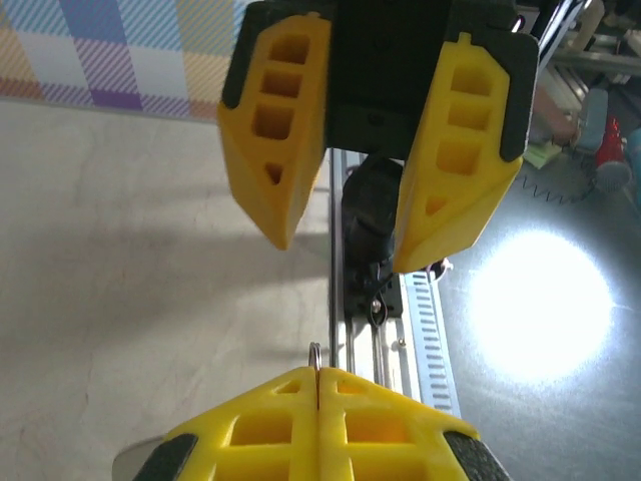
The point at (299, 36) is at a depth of 11.0 cm.
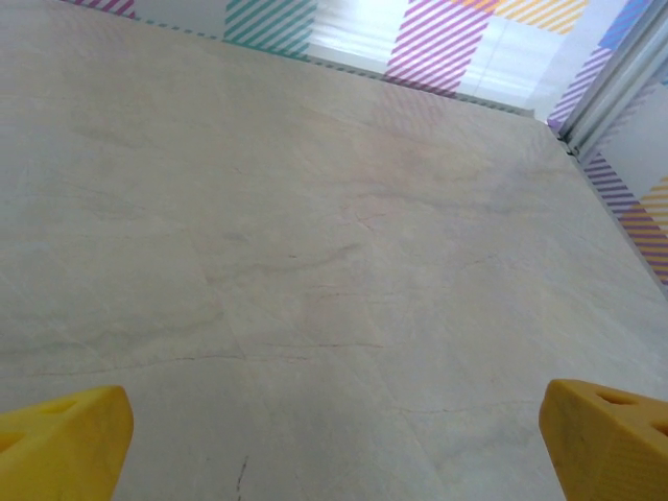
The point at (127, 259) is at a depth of 20.8 cm.
